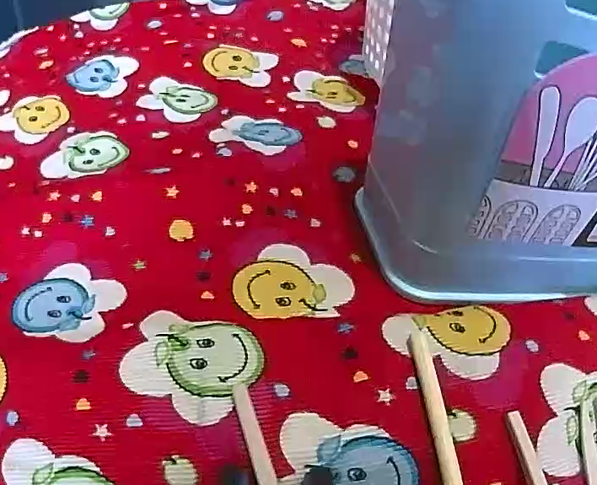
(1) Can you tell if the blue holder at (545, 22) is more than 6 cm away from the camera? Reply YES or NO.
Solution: YES.
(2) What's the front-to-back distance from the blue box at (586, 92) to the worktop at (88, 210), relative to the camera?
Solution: 7.2 cm.
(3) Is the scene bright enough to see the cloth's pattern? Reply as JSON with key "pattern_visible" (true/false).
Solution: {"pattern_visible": true}
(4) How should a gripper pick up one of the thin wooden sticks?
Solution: Close the jaws gently across the stick's narrow width, keeping clear of the neighbouring sticks.
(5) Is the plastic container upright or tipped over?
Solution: The plastic container is standing upright.
